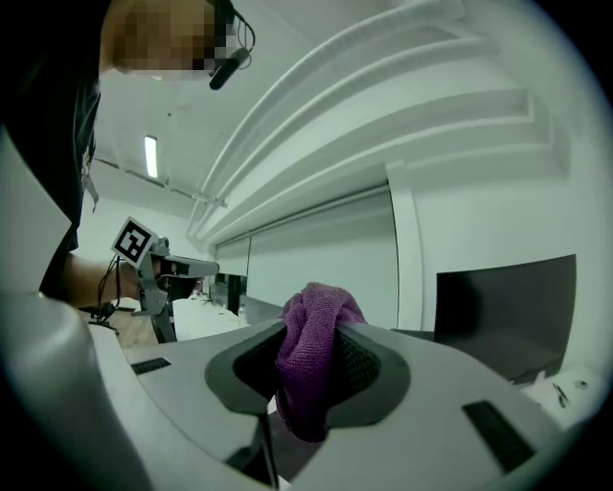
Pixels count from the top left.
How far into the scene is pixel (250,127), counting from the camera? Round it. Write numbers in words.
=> sixty-seven centimetres
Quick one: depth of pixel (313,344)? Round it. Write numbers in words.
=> eight centimetres
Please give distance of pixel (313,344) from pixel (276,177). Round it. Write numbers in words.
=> one hundred thirty centimetres
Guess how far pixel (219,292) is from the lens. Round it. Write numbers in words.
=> one hundred sixty-three centimetres
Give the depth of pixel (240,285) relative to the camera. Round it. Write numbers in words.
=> one hundred ninety-one centimetres
